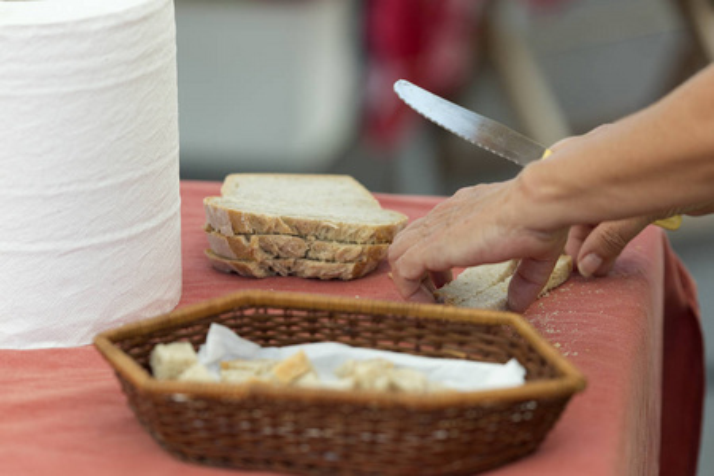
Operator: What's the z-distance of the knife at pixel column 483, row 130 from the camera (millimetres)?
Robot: 1040 millimetres
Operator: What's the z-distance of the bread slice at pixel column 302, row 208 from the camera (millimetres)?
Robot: 1112 millimetres
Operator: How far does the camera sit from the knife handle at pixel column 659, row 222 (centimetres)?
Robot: 110.4 centimetres
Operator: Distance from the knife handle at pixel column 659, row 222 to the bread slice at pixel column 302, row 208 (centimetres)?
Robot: 23.6 centimetres
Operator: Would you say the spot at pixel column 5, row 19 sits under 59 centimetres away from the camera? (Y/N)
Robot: N
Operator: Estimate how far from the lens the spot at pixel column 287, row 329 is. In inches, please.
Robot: 35.6 inches
